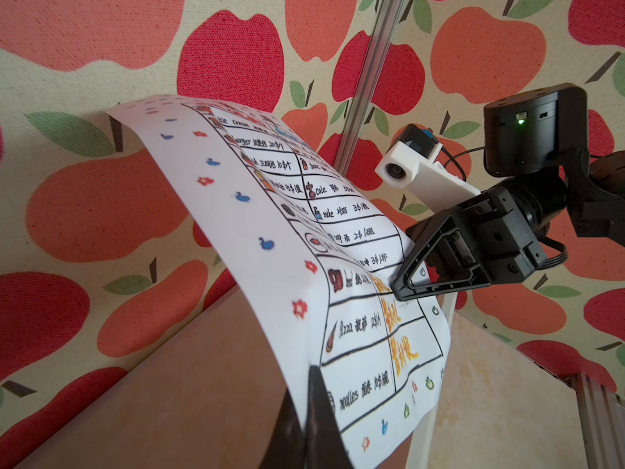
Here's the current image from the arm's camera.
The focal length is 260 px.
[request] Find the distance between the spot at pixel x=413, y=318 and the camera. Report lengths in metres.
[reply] 0.208
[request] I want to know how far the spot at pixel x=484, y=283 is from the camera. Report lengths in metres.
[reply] 0.210
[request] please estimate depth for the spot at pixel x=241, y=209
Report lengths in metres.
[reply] 0.108
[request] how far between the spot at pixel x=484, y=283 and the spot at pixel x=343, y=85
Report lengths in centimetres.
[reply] 50.6
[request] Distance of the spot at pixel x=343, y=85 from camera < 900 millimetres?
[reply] yes
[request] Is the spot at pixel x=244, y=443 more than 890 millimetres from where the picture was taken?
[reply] no
